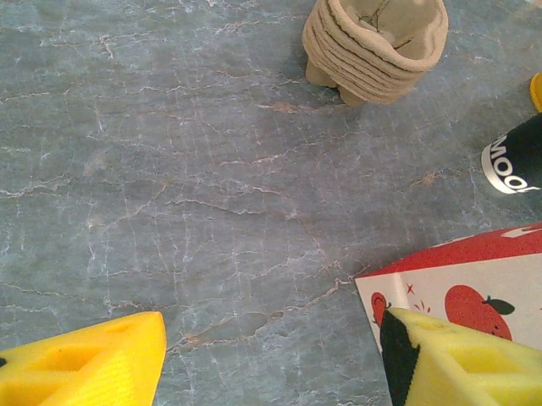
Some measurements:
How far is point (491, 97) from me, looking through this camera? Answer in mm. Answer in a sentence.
Point (491, 97) sits 409 mm from the camera.
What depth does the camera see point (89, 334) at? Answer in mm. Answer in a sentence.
Seen from the camera, point (89, 334) lies at a depth of 76 mm.
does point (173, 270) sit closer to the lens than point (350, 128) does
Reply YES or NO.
YES
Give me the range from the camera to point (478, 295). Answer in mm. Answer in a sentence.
The camera depth at point (478, 295) is 172 mm.
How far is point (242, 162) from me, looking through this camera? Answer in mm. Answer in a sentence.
The depth of point (242, 162) is 279 mm.
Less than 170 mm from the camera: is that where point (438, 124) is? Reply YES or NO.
NO
